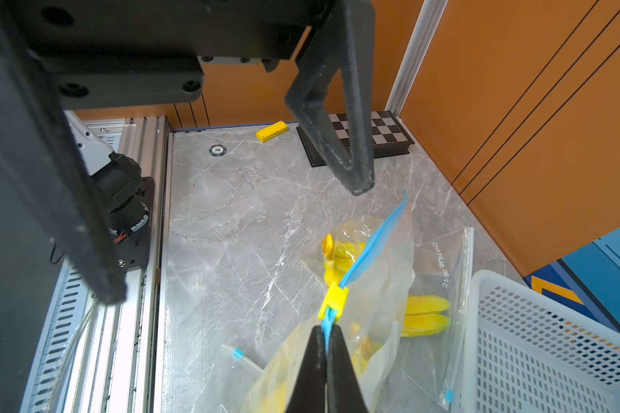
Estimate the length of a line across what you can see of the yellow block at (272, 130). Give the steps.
Actual size ≈ 9.3 cm
Edge pixels: (257, 138), (286, 124)
Size in pixels = √((286 - 257)² + (138 - 124)²) = 32 px
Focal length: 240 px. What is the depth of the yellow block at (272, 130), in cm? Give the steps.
Depth = focal length · actual size / size in pixels = 240 · 9.3 / 32 = 69.8 cm
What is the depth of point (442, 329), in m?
0.409
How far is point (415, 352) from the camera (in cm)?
41.4
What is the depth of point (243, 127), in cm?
68.4
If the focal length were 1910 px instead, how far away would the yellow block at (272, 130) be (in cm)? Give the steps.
Depth = focal length · actual size / size in pixels = 1910 · 9.3 / 32 = 555.1 cm
